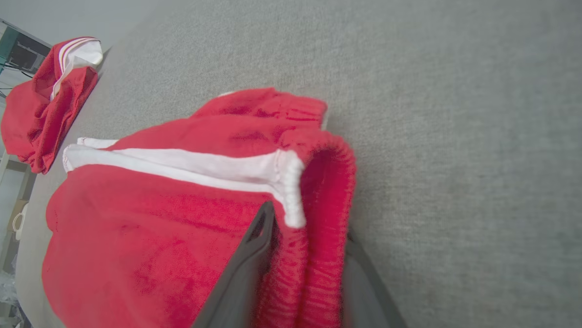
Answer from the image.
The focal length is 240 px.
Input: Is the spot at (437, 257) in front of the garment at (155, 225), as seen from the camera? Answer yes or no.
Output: yes
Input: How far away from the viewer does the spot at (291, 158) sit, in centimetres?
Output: 7.2 cm
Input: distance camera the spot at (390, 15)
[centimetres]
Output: 10.0 cm
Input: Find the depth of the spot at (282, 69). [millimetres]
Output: 125 mm
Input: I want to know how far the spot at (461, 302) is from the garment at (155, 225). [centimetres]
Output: 12.7 cm
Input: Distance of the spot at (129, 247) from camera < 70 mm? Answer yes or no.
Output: no
